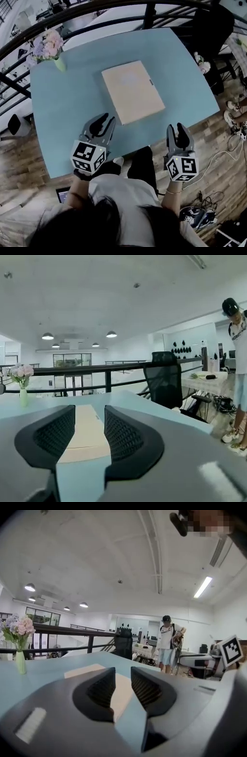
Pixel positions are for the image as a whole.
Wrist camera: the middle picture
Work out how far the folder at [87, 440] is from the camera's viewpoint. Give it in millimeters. 299 millimeters.
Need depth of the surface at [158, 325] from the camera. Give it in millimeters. 3670 millimeters.
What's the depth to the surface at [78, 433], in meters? 0.328 meters.
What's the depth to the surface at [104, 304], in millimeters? 3346 millimeters.
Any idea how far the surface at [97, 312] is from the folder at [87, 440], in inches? 191.5 inches.
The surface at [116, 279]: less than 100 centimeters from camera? No.
